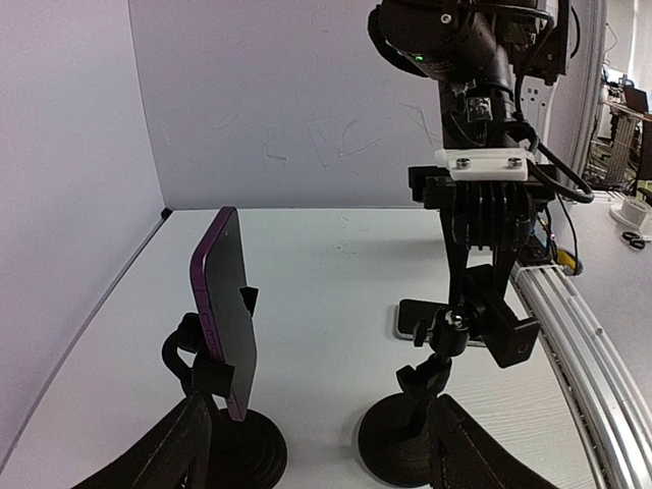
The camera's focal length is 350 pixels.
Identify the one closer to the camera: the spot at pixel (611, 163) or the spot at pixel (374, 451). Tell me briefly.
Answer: Going with the spot at pixel (374, 451).
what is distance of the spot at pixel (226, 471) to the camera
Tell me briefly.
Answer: Its depth is about 0.287 m.
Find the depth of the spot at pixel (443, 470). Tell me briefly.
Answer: That's 0.076 m.
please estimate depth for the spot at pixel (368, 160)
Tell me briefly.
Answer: About 0.753 m.
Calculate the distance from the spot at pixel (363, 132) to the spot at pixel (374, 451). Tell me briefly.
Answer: I get 0.611 m.
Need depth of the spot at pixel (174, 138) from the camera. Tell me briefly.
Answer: Close to 0.740 m.
